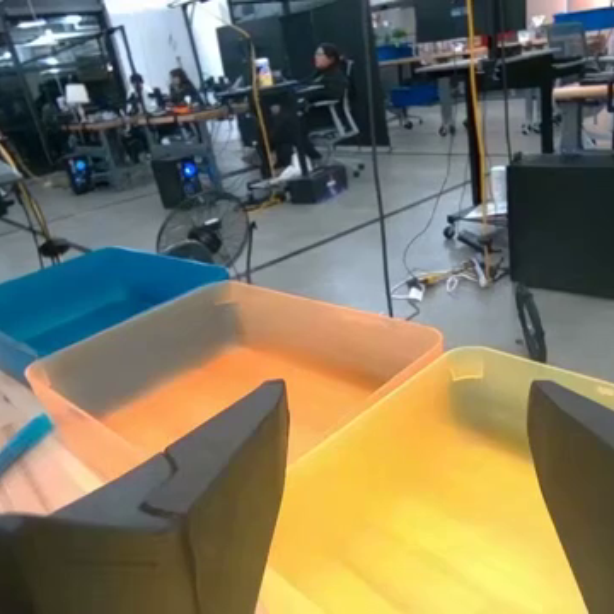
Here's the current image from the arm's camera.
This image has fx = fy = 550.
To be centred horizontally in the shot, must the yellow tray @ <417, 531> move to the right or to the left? Left
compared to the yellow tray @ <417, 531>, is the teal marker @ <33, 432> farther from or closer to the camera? Farther
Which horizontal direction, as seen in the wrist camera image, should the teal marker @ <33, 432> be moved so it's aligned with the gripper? Right
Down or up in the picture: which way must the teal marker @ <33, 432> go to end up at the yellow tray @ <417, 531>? Down
